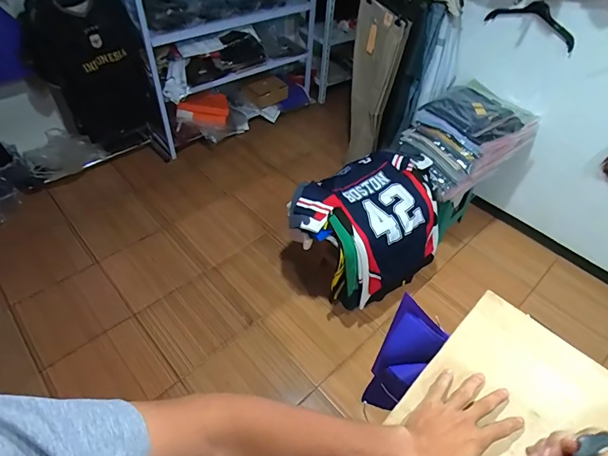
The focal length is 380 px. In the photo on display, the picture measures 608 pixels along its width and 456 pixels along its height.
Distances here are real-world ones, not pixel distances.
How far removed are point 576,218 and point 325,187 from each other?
4.251 ft

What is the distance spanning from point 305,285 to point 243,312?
400 millimetres

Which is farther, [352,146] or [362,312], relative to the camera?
[352,146]

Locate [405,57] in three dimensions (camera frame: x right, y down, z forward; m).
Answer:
(0.486, -0.814, 1.801)

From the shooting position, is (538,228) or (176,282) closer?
(176,282)

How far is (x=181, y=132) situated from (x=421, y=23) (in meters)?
1.47

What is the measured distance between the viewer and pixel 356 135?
2.31 metres

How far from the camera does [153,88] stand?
2.13 meters

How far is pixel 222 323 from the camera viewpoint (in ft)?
5.51

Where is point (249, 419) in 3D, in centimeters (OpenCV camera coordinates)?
(-5.7, 20.0, 39.4)

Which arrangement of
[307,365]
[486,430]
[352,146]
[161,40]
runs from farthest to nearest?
[352,146]
[161,40]
[307,365]
[486,430]

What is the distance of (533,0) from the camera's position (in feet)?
5.11

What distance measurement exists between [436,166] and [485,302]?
3.743ft

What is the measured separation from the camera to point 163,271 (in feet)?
5.91

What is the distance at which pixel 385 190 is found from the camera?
1584mm

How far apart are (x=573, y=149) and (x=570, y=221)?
370 mm

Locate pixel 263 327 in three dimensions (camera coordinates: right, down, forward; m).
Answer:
(-0.180, 0.446, 1.680)

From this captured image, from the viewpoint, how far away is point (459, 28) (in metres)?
1.75

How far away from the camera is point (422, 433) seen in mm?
468

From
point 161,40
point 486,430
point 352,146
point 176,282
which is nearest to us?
point 486,430

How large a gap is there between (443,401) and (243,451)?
288 mm

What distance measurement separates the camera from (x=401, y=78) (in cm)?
189.3

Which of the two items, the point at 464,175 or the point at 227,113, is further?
the point at 227,113
